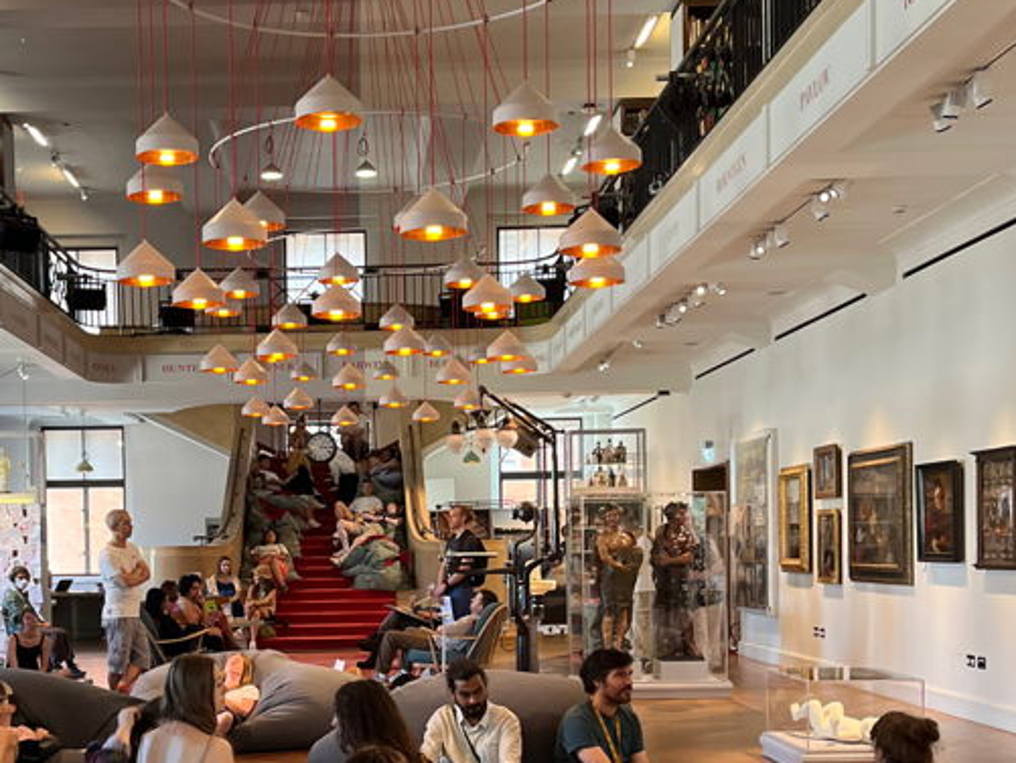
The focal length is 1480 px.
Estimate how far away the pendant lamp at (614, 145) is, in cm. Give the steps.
Opposite edges: (581, 155), (641, 155)
Actual size: about 29.7 cm
Apparent size = 641 - 581 = 60 px
Depth = focal length * actual size / apparent size = 1480 * 29.7 / 60 = 732.6 cm
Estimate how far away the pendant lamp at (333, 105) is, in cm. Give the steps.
Opposite edges: (294, 110), (363, 110)
Actual size: about 29.7 cm
Apparent size = 363 - 294 = 69 px
Depth = focal length * actual size / apparent size = 1480 * 29.7 / 69 = 637.0 cm
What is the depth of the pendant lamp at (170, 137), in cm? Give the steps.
Opposite edges: (134, 145), (199, 145)
Actual size: about 30.8 cm
Apparent size = 199 - 134 = 65 px
Depth = focal length * actual size / apparent size = 1480 * 30.8 / 65 = 701.3 cm
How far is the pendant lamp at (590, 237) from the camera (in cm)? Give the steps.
Opposite edges: (560, 237), (621, 237)
Actual size: about 31.0 cm
Apparent size = 621 - 560 = 61 px
Depth = focal length * actual size / apparent size = 1480 * 31.0 / 61 = 752.1 cm
